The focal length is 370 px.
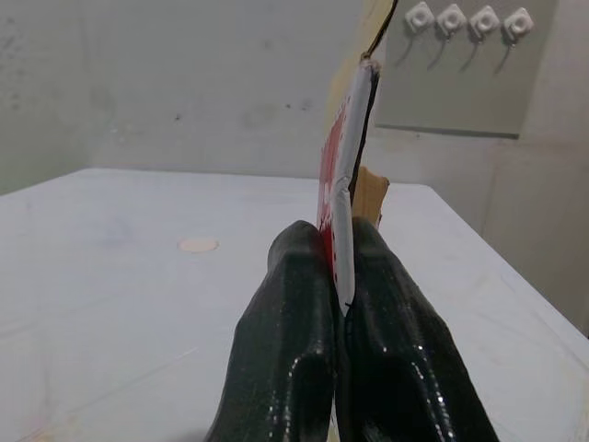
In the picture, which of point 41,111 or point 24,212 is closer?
point 24,212

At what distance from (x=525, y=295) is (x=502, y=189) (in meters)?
0.51

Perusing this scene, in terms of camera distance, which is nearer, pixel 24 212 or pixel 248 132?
pixel 24 212

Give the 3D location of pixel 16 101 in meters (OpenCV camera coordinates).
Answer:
(-0.626, -0.260, 0.836)

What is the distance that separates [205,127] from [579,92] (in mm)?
774

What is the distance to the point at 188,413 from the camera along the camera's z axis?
219 mm

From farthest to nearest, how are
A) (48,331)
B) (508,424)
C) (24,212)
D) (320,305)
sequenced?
(24,212) → (48,331) → (508,424) → (320,305)

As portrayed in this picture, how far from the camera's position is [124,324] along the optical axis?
11.68 inches

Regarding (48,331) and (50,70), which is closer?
(48,331)

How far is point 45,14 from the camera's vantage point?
80.6cm

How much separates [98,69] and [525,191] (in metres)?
0.99

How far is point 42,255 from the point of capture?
40.8 centimetres

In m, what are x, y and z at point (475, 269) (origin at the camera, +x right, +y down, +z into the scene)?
(0.210, 0.061, 0.428)

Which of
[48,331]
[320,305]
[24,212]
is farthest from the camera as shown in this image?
[24,212]

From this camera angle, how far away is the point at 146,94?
2.712ft

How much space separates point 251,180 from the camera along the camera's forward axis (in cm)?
81.5

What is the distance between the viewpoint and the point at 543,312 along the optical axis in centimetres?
34.8

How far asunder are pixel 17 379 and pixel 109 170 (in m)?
0.68

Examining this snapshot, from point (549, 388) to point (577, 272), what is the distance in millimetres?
764

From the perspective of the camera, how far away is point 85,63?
81.9cm

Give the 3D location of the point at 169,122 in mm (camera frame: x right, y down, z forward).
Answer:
(-279, -214, 836)

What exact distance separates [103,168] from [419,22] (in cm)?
74.0

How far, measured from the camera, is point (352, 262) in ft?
0.22
